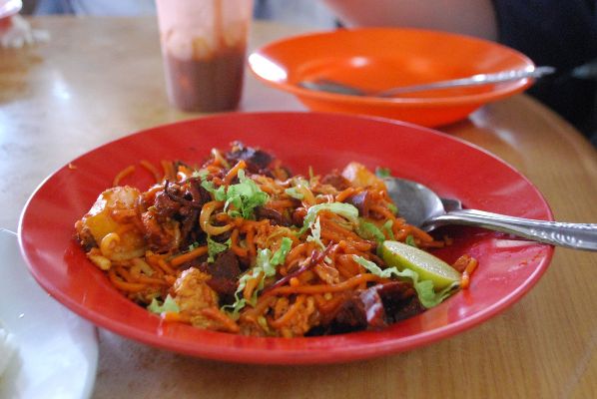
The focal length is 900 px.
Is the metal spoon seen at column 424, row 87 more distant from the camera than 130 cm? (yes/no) no
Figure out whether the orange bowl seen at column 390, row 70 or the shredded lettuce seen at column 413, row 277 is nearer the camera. shredded lettuce
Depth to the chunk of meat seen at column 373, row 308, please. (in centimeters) 34.2
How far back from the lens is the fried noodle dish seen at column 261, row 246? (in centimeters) 39.0
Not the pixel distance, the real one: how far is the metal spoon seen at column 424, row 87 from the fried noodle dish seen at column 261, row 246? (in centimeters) 24.6
